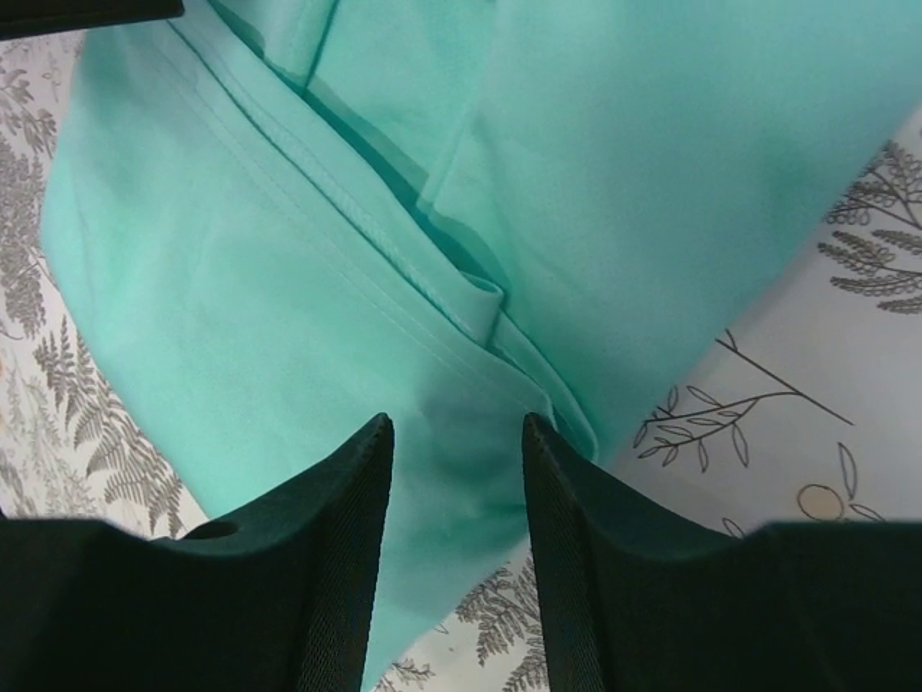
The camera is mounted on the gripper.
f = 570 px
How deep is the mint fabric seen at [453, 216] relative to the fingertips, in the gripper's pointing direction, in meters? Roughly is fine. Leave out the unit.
0.04
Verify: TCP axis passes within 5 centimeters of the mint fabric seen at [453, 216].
Yes
